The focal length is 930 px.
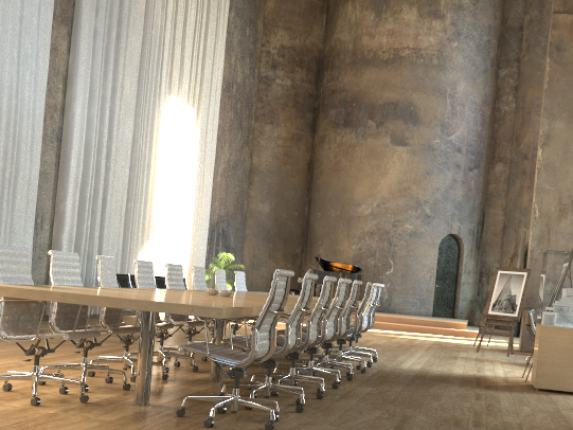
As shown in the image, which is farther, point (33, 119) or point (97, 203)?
point (97, 203)

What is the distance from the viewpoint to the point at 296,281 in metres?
26.9

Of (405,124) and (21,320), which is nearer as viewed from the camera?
(21,320)

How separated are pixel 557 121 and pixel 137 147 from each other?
794 cm

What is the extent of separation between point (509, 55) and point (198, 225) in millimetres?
10930

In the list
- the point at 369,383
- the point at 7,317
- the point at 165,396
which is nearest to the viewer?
the point at 7,317

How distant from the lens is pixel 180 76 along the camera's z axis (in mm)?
19304

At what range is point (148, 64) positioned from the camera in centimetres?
1755

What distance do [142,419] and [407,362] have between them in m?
7.16

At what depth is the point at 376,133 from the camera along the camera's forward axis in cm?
2523

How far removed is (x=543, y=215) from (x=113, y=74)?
27.5 feet

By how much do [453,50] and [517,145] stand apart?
10.4 ft

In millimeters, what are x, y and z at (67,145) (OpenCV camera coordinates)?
(-3390, -1060, 14542)

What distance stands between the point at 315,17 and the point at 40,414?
74.7 feet

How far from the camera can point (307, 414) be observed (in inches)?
261

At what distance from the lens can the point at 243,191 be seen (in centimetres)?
2542

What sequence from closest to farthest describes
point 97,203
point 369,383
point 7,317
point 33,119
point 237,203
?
point 7,317 < point 369,383 < point 33,119 < point 97,203 < point 237,203

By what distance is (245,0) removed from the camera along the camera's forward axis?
24.3 m

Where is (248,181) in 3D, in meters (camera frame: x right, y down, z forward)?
(-1.05, -0.90, 25.90)

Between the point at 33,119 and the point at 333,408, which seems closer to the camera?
the point at 333,408

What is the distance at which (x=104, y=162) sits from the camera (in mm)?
15869

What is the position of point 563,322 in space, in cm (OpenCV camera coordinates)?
(752, 292, 2508)

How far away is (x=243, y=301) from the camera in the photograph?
725 centimetres
